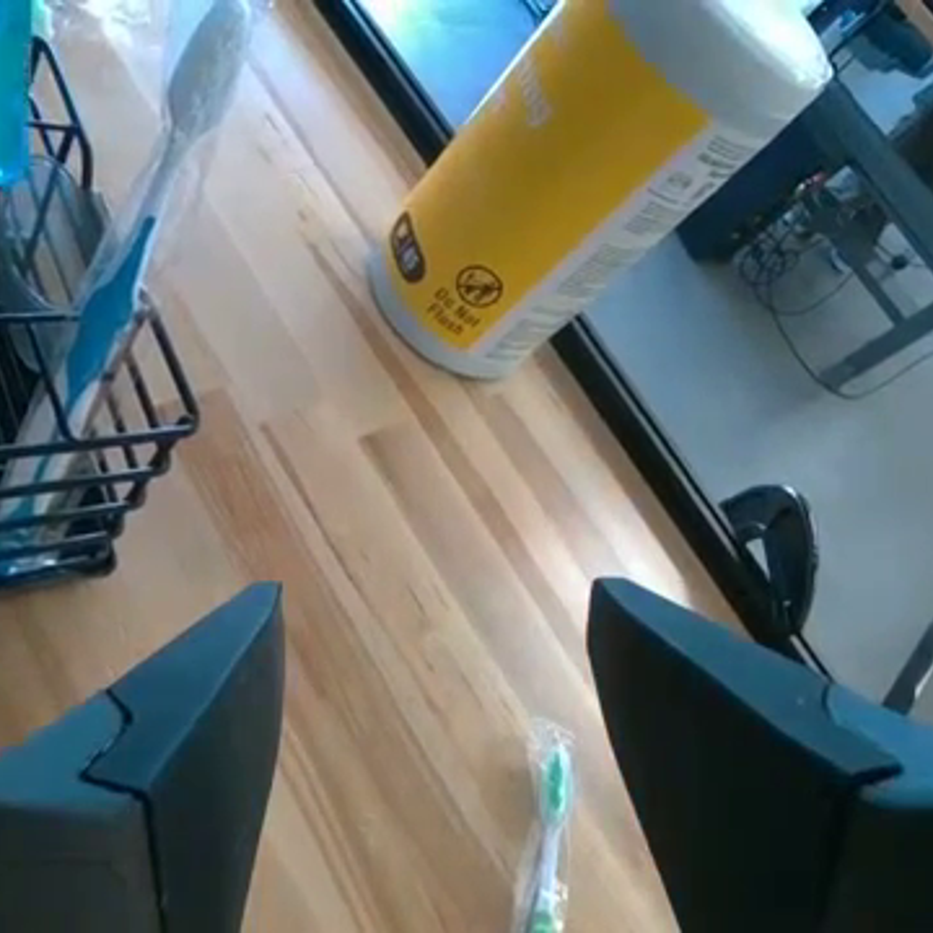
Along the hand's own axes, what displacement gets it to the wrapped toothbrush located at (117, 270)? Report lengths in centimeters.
7.7 centimeters to the left, then 2.7 centimeters up, then 12.4 centimeters forward
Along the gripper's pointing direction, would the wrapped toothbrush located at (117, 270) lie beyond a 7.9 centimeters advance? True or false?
true
